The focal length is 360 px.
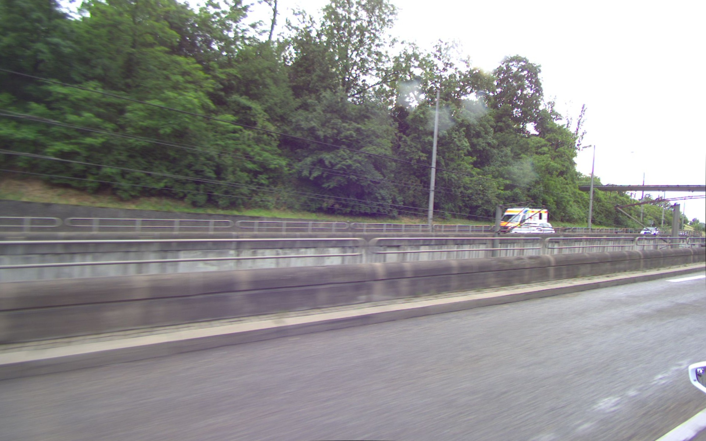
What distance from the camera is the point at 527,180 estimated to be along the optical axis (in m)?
43.8

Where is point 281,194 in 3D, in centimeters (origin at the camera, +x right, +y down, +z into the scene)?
(-524, -197, 2566)

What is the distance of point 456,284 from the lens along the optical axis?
7.03m

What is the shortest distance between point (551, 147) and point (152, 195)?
44626 millimetres

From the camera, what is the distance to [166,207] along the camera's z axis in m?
20.0

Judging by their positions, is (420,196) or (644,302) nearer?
(644,302)

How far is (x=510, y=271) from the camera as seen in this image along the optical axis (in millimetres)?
8026

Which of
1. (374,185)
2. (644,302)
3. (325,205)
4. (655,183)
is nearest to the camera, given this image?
(644,302)

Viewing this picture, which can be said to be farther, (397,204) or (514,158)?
(514,158)

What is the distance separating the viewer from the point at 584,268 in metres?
9.88

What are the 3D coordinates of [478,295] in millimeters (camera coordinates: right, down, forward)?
(2268, 1287, 6706)

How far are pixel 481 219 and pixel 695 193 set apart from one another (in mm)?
41355

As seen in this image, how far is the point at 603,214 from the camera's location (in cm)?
5811

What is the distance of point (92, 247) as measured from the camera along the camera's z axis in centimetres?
1142

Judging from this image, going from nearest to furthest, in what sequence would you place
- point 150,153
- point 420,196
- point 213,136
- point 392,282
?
point 392,282 < point 150,153 < point 213,136 < point 420,196

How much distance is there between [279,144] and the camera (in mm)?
29782

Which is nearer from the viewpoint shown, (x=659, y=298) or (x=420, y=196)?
(x=659, y=298)

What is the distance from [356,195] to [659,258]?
20393mm

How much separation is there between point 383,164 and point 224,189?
17.7 meters

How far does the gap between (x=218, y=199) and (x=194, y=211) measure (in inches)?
73.6

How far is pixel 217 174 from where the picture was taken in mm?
22962

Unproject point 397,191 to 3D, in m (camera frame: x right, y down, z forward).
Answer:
(3.65, -2.67, 31.44)

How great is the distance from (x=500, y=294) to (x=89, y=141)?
2129cm
